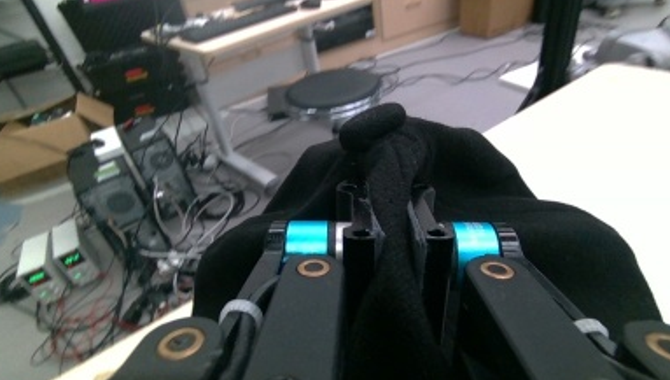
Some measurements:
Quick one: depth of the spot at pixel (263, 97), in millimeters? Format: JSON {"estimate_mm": 2503}
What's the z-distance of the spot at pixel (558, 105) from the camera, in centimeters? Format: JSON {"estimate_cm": 57.1}
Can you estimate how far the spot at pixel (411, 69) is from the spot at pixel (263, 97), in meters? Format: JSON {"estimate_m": 1.000}
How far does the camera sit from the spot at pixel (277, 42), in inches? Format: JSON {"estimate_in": 69.9}
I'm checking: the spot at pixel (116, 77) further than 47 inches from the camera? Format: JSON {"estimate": true}
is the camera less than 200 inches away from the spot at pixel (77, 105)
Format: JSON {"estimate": true}
